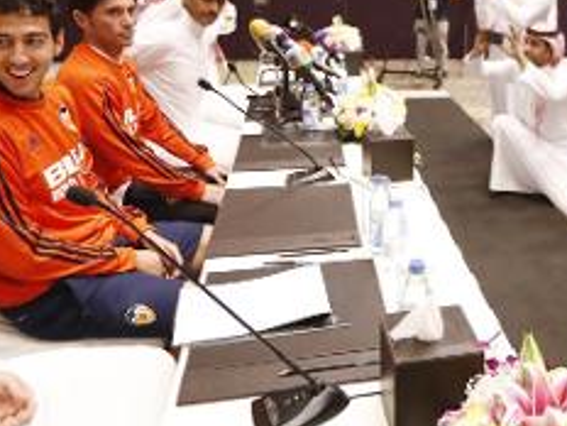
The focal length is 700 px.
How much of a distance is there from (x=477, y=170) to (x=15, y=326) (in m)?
2.17

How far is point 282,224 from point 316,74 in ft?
4.43

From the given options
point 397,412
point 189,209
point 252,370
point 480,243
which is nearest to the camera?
point 397,412

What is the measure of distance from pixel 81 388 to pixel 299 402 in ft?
2.28

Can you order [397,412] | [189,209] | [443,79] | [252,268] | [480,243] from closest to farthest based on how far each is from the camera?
[397,412] < [252,268] < [480,243] < [189,209] < [443,79]

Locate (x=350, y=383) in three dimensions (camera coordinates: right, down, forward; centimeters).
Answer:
(16, 36, 155)

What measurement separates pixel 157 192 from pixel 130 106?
39 cm

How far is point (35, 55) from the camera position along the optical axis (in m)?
2.22

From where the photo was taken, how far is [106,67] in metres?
3.02

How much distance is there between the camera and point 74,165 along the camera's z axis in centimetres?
242

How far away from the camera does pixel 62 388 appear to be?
194 cm

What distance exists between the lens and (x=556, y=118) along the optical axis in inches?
119

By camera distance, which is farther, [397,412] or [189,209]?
[189,209]

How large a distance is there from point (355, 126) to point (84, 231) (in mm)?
1178

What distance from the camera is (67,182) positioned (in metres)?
2.37

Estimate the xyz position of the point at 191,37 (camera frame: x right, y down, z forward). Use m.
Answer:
(-0.46, -0.94, 3.78)

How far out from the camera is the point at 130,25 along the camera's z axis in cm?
302

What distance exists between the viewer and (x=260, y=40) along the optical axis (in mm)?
3515

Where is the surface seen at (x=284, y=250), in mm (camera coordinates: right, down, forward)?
(19, 104, 2131)

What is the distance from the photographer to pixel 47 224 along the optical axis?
2.29m

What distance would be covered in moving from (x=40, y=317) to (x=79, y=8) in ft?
4.34

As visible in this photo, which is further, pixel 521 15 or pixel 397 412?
pixel 521 15

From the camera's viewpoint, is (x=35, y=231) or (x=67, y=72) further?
(x=67, y=72)
